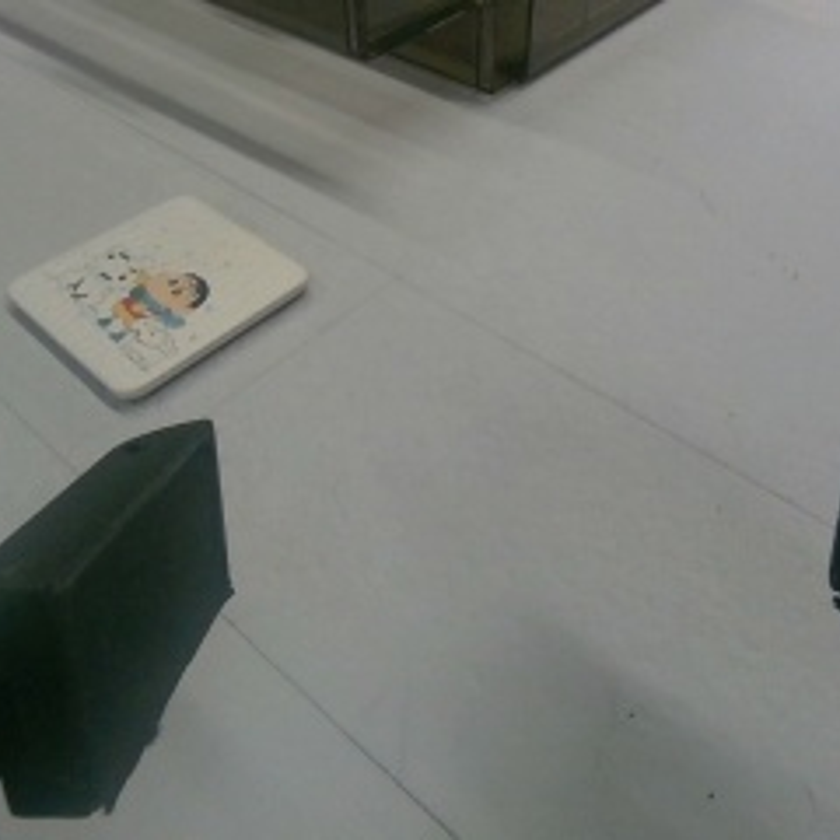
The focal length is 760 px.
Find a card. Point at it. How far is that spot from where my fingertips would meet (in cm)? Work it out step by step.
Where the fingertips would meet: at (520, 477), depth ≈ 11.2 cm
Card: at (155, 292), depth ≈ 19.2 cm
Forward = object depth - fingertip depth = 19.2 - 11.2 = 8.0 cm
Right of the fingertips ≈ -8.6 cm
Down from the fingertips ≈ -4.1 cm
Total distance = √(forward² + right² + down²) = √(8.0² + (-8.6)² + (-4.1)²) = 12.4 cm
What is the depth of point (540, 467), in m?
0.166
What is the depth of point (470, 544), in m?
0.154
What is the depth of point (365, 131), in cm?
25.1
